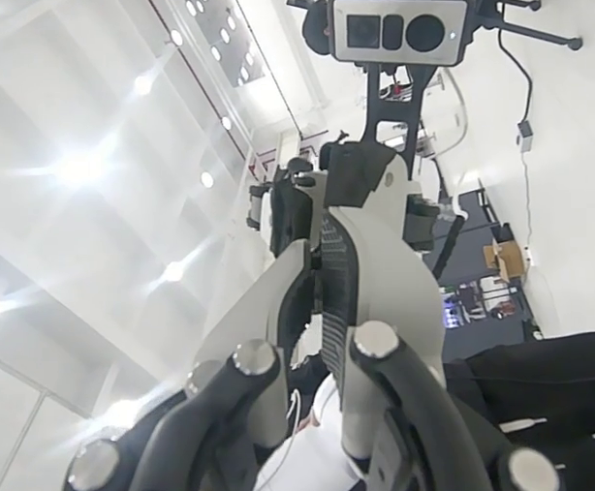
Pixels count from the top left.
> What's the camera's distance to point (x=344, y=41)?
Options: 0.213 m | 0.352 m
0.213 m
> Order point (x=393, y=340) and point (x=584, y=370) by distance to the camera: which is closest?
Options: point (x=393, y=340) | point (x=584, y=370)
point (x=393, y=340)
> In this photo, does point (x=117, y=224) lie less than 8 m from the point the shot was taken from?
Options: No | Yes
Yes
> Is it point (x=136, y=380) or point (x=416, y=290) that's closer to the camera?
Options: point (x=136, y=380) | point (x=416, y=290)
point (x=416, y=290)
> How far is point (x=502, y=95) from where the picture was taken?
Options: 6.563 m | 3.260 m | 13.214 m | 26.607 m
3.260 m
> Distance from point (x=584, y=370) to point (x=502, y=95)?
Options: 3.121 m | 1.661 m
3.121 m
